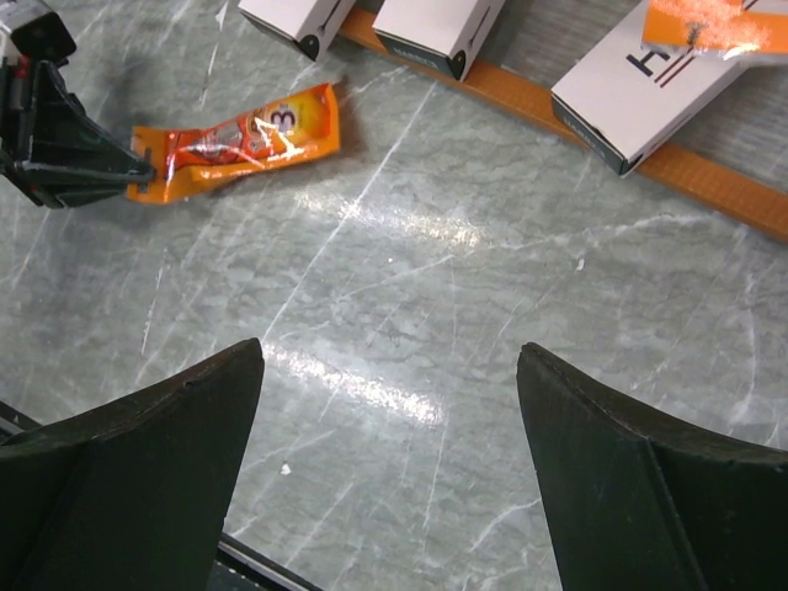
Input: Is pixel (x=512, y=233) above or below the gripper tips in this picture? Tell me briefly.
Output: In the picture, pixel (x=512, y=233) is above the gripper tips.
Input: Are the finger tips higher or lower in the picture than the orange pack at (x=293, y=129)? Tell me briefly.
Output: In the picture, the finger tips appear lower than the orange pack at (x=293, y=129).
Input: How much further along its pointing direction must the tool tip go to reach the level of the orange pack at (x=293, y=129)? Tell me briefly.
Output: Something like 239 mm.
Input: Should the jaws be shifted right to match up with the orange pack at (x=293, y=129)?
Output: no
